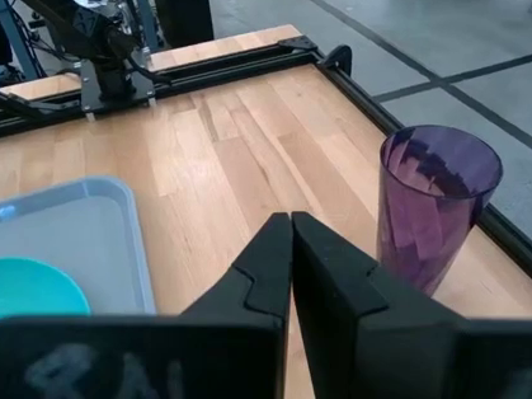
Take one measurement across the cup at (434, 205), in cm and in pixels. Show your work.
Real size: about 8.2 cm
Endpoints: (380, 174), (471, 227)
Size in the image = sqrt((471 - 380)^2 + (227 - 174)^2) = 105 px
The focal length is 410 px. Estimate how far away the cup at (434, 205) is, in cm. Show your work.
Distance = focal length * real size / size in the image = 410 * 8.2 / 105 = 32.0 cm
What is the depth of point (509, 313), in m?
0.389
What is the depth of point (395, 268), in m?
0.389
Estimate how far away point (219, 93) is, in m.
0.744
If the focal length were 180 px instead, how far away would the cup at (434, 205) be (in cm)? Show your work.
Distance = focal length * real size / size in the image = 180 * 8.2 / 105 = 14.1 cm
